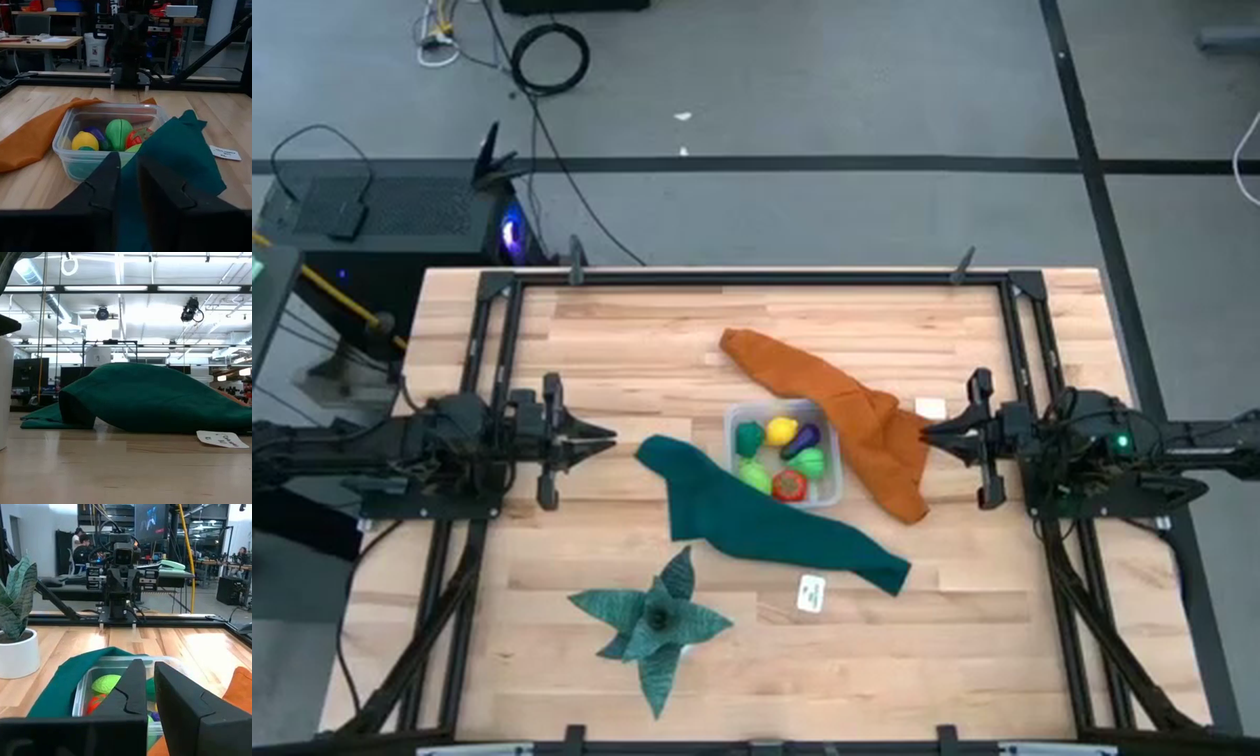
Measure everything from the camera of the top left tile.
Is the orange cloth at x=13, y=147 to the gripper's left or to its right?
My answer: left.
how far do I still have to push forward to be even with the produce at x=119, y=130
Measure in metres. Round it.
About 0.28m.
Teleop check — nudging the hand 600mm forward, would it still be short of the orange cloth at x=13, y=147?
Nope
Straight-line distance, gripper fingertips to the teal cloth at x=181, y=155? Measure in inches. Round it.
I'd put it at 7in.
